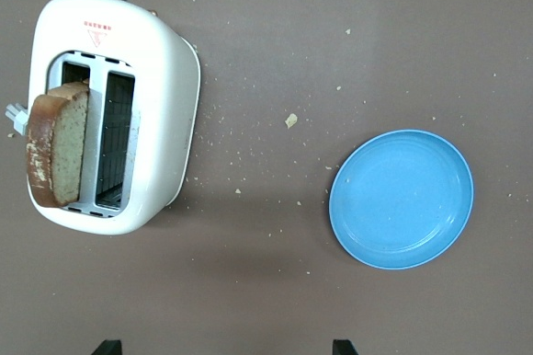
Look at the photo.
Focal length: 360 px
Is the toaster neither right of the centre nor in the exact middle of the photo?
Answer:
Yes
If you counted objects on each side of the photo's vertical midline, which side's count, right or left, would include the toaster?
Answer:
Left
